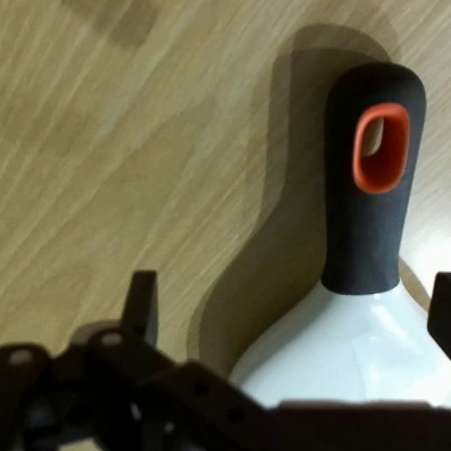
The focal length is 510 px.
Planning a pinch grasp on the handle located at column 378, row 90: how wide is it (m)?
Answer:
0.033 m
